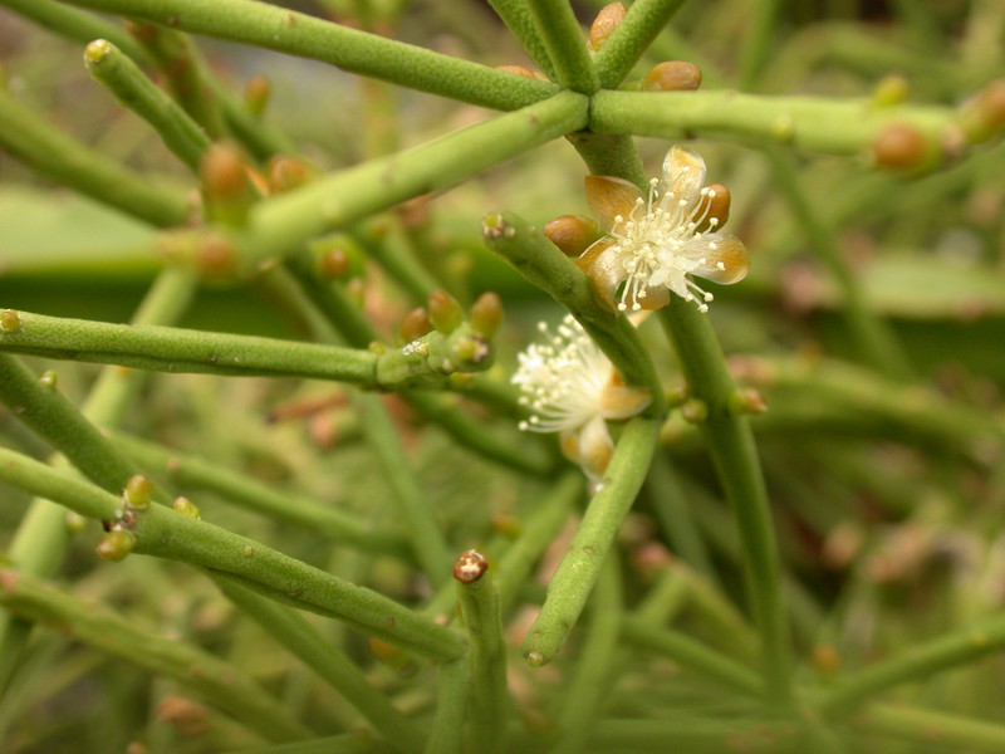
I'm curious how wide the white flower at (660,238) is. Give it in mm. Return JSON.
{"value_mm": 13}
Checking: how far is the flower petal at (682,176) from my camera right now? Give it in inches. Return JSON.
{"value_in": 4.8}
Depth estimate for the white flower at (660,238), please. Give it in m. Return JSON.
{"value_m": 0.120}
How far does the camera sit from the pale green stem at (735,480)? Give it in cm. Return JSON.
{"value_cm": 13.7}
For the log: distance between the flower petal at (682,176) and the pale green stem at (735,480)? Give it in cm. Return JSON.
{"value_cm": 3.2}
